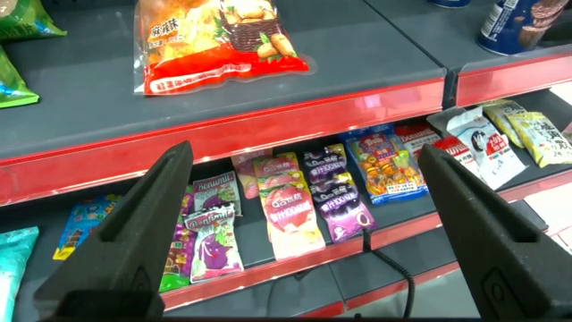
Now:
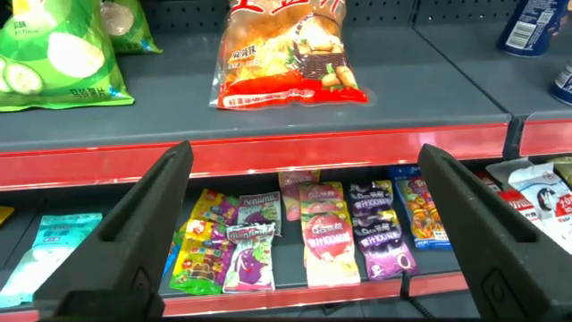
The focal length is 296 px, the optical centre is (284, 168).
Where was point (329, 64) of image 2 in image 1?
[262, 33]
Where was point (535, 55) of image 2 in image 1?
[462, 5]
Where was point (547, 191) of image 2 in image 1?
[479, 134]
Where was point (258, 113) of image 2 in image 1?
[193, 95]
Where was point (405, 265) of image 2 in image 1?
[364, 222]
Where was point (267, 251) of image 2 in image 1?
[230, 234]
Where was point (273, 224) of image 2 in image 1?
[232, 206]
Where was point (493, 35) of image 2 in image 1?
out of view
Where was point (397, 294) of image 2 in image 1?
[361, 250]
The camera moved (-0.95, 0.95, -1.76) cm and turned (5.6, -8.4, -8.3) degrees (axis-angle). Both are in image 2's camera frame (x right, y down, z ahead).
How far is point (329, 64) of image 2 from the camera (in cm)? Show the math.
In image 1: (262, 33)
Lens distortion: small
With the camera's turn undone = (262, 33) rotated by (-5.6, 8.4, 8.3) degrees = (322, 67)
Disparity in x = 322 - 329 = -7 px, too small to triangulate
Estimated depth ≈ 33.8 cm
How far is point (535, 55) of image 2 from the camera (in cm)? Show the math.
In image 1: (462, 5)
Lens distortion: small
With the camera's turn undone = (462, 5) rotated by (-5.6, 8.4, 8.3) degrees = (539, 57)
Disparity in x = 539 - 535 = 4 px, too small to triangulate
Estimated depth ≈ 44.7 cm
